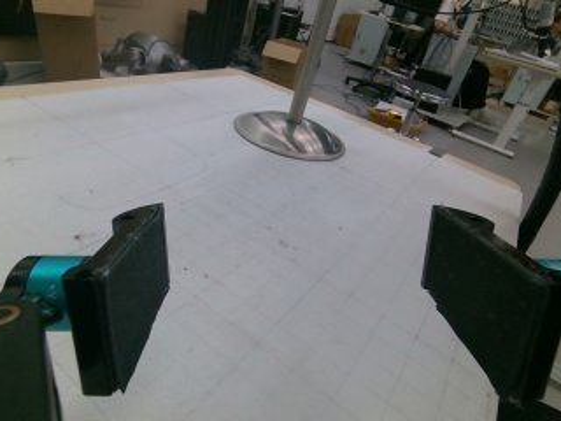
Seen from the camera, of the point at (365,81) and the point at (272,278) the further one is the point at (365,81).
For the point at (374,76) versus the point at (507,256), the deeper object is the point at (374,76).
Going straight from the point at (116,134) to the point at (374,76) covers 3572 millimeters.
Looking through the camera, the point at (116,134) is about 384 millimeters away.
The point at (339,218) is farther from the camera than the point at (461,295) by 262 millimeters.
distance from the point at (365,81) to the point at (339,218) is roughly 3311 millimeters
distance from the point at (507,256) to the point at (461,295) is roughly 18 millimeters
